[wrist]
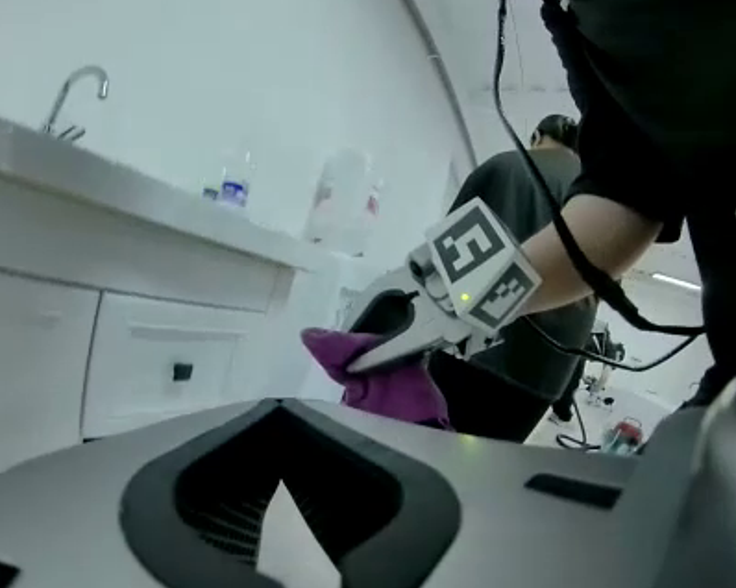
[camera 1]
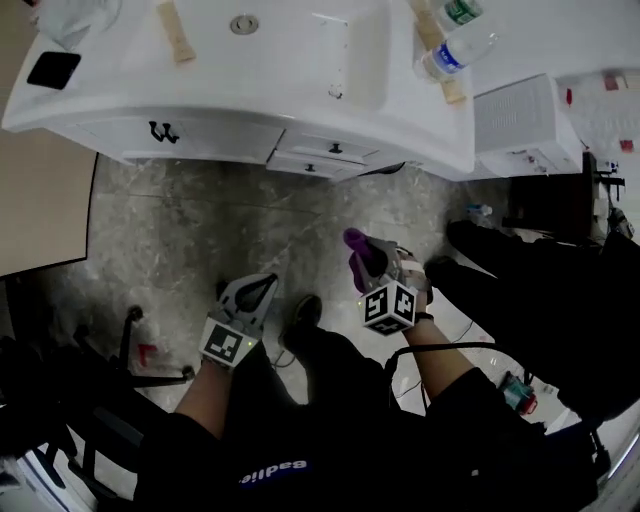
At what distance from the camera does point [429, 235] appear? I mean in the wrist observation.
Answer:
25.4 centimeters.
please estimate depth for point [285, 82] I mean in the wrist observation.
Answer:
88.0 centimeters.
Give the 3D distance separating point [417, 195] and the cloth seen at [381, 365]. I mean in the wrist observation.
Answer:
221.7 centimeters.
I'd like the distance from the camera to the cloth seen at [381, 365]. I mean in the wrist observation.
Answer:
27.2 centimeters.
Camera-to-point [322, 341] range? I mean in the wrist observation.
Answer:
25.9 centimeters.
